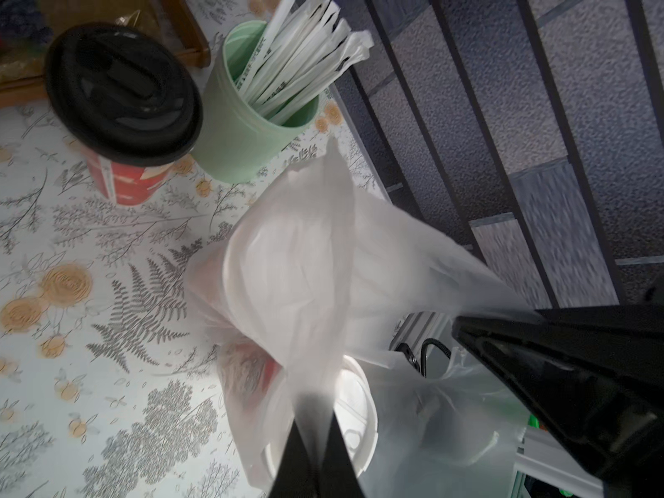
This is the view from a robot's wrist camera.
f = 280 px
Which of the two, pixel x=93, y=35 or pixel x=55, y=142, is further from the camera? Answer: pixel x=55, y=142
Estimate the true distance between pixel x=519, y=213 and pixel x=166, y=466. Answer: approx. 62.7 cm
Compute the norm of the vector from pixel x=220, y=429 to pixel x=163, y=183. Answer: approx. 29.3 cm
Can you tell if pixel x=166, y=466 is closer to the camera than pixel x=519, y=213? Answer: yes
